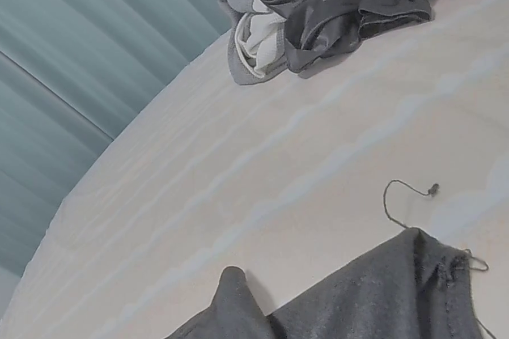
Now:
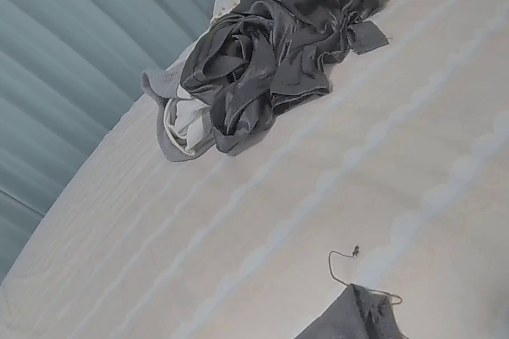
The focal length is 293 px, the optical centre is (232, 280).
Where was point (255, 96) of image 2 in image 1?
[340, 13]
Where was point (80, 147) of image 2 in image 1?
[162, 78]
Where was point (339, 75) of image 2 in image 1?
[445, 6]
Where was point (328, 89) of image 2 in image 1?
[429, 15]
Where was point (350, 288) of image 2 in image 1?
[411, 233]
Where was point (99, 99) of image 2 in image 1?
[188, 33]
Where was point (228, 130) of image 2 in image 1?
[303, 45]
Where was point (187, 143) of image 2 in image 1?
[256, 62]
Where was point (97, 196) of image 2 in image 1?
[162, 121]
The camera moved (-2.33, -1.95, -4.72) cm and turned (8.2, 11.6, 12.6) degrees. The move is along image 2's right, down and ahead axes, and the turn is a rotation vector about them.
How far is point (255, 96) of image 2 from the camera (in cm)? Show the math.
In image 1: (340, 13)
Lens distortion: too large to triangulate
Depth by eye ≈ 28.8 cm
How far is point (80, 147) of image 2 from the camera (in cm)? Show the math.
In image 1: (162, 78)
Lens distortion: too large to triangulate
Depth by eye ≈ 133.1 cm
